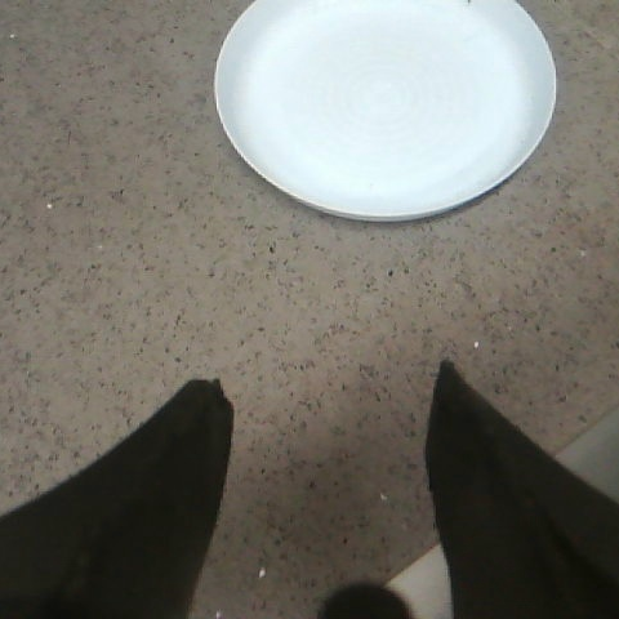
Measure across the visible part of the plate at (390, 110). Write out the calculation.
True size ~ 17.7 cm
Opposite edges: (218, 110), (552, 110)
Apparent size = 552 - 218 = 334 px
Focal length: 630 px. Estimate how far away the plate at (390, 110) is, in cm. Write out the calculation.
Depth = focal length * true size / apparent size = 630 * 17.7 / 334 = 33.4 cm
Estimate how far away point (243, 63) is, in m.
0.359
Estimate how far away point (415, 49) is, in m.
0.373
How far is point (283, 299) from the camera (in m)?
0.312
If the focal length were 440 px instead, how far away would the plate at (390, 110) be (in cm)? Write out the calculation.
Depth = focal length * true size / apparent size = 440 * 17.7 / 334 = 23.3 cm
